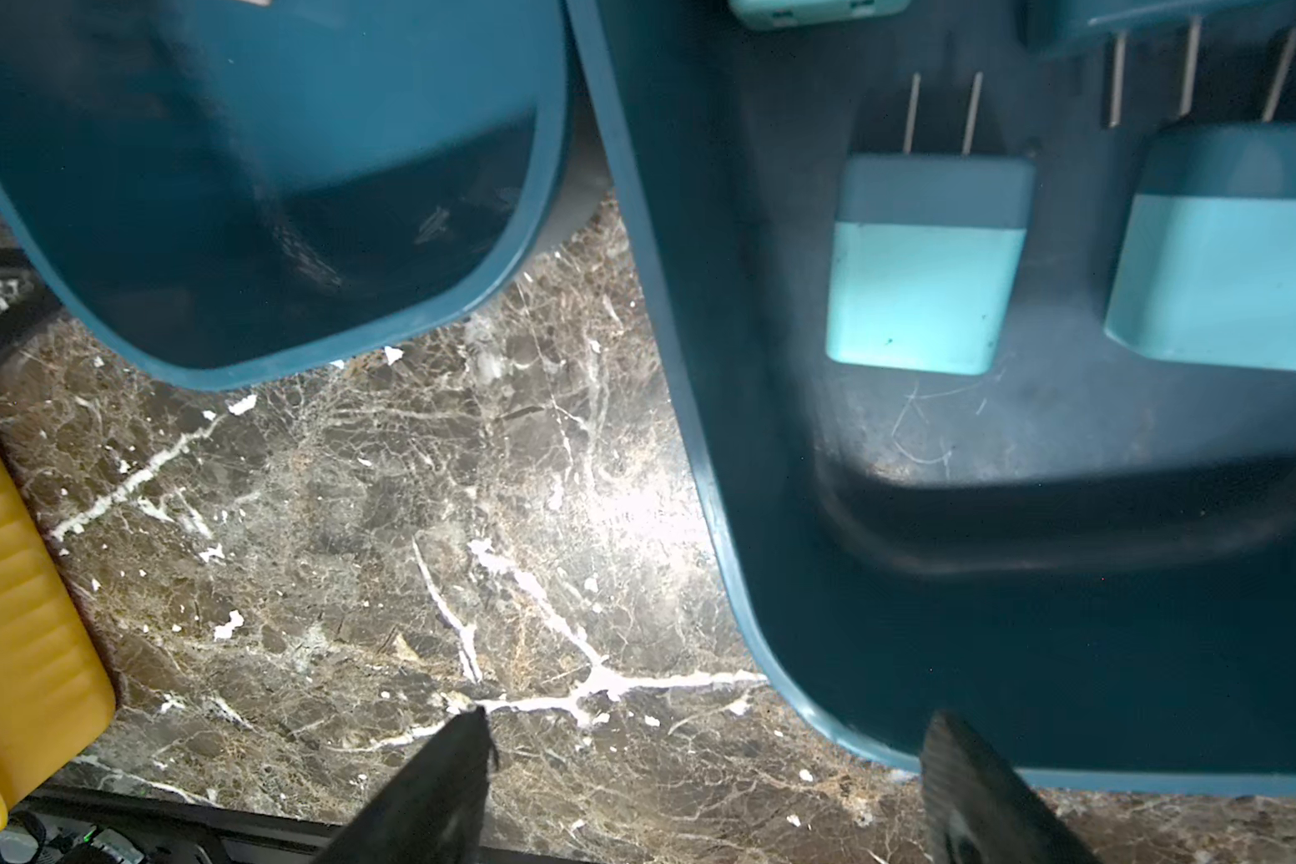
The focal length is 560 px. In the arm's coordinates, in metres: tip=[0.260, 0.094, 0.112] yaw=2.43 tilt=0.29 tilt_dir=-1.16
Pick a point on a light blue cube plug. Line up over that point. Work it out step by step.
Light blue cube plug: pixel (1276, 216)
Spot straight below the gripper: (742, 598)
Offset right in the image ≈ 0.099 m
Offset up in the image ≈ 0.078 m
Image right, in the arm's axes = (cos(yaw), sin(yaw)) = (cos(2.43), sin(2.43)) = (-0.757, 0.653)
Image up, in the arm's axes = (-sin(yaw), cos(yaw)) = (-0.653, -0.757)
Move = offset right × image right + offset up × image up = 0.099 × (-0.757, 0.653) + 0.078 × (-0.653, -0.757) = (-0.126, 0.006) m
Target = tip + move = (0.260, 0.094) + (-0.126, 0.006) = (0.134, 0.100) m
Distance to move = √((-0.126)² + 0.006²) = 0.126 m
Lined up to begin with (within 0.02 m)? 0.126 ≥ 0.02, so no
